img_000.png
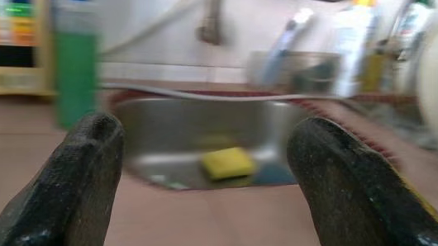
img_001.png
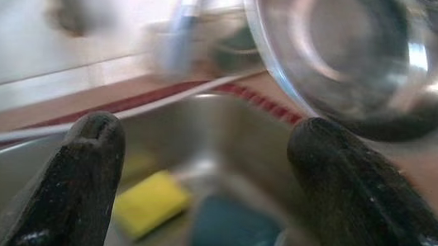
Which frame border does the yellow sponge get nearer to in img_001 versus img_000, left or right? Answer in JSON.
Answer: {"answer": "left"}
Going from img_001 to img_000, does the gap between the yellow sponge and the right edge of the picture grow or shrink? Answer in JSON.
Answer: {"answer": "shrink"}
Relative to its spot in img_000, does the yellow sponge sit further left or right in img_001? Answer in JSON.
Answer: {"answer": "left"}
